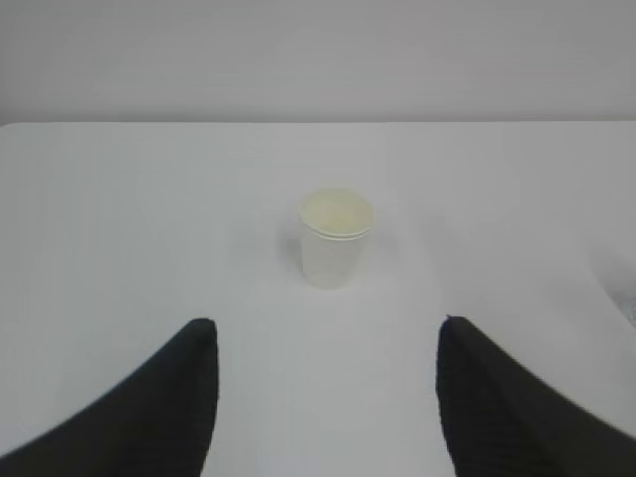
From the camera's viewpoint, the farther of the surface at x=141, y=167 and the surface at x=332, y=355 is the surface at x=141, y=167.
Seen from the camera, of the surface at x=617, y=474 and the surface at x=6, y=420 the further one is the surface at x=6, y=420.
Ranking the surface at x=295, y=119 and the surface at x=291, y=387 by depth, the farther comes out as the surface at x=295, y=119.
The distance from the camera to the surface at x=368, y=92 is 29 inches.
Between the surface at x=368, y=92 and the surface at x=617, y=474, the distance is 29 inches.
